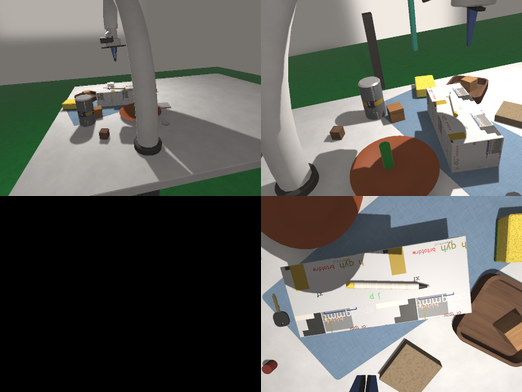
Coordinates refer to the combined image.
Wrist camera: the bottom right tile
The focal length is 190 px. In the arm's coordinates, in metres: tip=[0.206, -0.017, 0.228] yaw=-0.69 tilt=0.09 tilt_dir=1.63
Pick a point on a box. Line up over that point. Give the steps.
Box: pixel (375, 307)
Where the gripper would land: (384, 307)
Offset right in the image ≈ -0.012 m
Offset up in the image ≈ -0.002 m
Image right, in the arm's axes = (cos(yaw), sin(yaw)) = (cos(-0.69), sin(-0.69)) = (0.771, -0.637)
Image up, in the arm's axes = (-sin(yaw), cos(yaw)) = (0.637, 0.771)
Move = offset right * image right + offset up * image up = -0.012 * (0.771, -0.637) + (-0.002) * (0.637, 0.771) = (-0.011, 0.006) m
Target = tip + move = (0.206, -0.017) + (-0.011, 0.006) = (0.195, -0.011) m
Length of the move = sqrt((-0.011)^2 + 0.006^2) = 0.013 m
Already lined up (within 0.02 m)? 0.013 < 0.02, so yes
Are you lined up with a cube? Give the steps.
Cube: pixel (511, 330)
Where the gripper would land: (384, 307)
Offset right in the image ≈ 0.195 m
Offset up in the image ≈ -0.041 m
Image right, in the arm's axes = (cos(yaw), sin(yaw)) = (cos(-0.69), sin(-0.69)) = (0.771, -0.637)
Image up, in the arm's axes = (-sin(yaw), cos(yaw)) = (0.637, 0.771)
Move = offset right * image right + offset up * image up = 0.195 * (0.771, -0.637) + (-0.041) * (0.637, 0.771) = (0.124, -0.156) m
Target = tip + move = (0.206, -0.017) + (0.124, -0.156) = (0.330, -0.173) m
Length of the move = sqrt(0.124^2 + (-0.156)^2) = 0.199 m
Lined up (within 0.02 m)? 0.199 >= 0.02, so no
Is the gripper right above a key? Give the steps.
Key: pixel (280, 315)
Where the gripper would land: (384, 307)
Offset right in the image ≈ -0.194 m
Offset up in the image ≈ -0.045 m
Image right, in the arm's axes = (cos(yaw), sin(yaw)) = (cos(-0.69), sin(-0.69)) = (0.771, -0.637)
Image up, in the arm's axes = (-sin(yaw), cos(yaw)) = (0.637, 0.771)
Move = offset right * image right + offset up * image up = -0.194 * (0.771, -0.637) + (-0.045) * (0.637, 0.771) = (-0.178, 0.089) m
Target = tip + move = (0.206, -0.017) + (-0.178, 0.089) = (0.028, 0.072) m
Length of the move = sqrt((-0.178)^2 + 0.089^2) = 0.199 m
Lined up (within 0.02 m)? 0.199 >= 0.02, so no
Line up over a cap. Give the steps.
Cap: pixel (269, 367)
Where the gripper would land: (384, 307)
Offset right in the image ≈ -0.215 m
Offset up in the image ≈ -0.143 m
Image right, in the arm's axes = (cos(yaw), sin(yaw)) = (cos(-0.69), sin(-0.69)) = (0.771, -0.637)
Image up, in the arm's axes = (-sin(yaw), cos(yaw)) = (0.637, 0.771)
Move = offset right * image right + offset up * image up = -0.215 * (0.771, -0.637) + (-0.143) * (0.637, 0.771) = (-0.257, 0.027) m
Target = tip + move = (0.206, -0.017) + (-0.257, 0.027) = (-0.051, 0.010) m
Length of the move = sqrt((-0.257)^2 + 0.027^2) = 0.258 m
Already lined up (within 0.02 m)? 0.258 >= 0.02, so no
